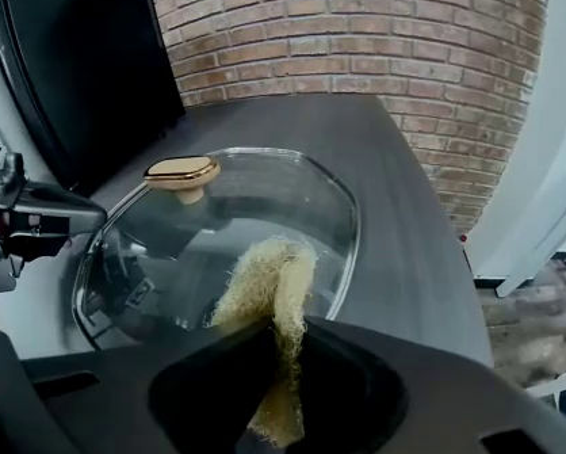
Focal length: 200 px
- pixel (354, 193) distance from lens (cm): 21
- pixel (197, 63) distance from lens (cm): 56
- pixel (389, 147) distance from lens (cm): 28
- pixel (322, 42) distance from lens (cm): 46
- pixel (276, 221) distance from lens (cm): 20
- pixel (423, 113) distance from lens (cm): 52
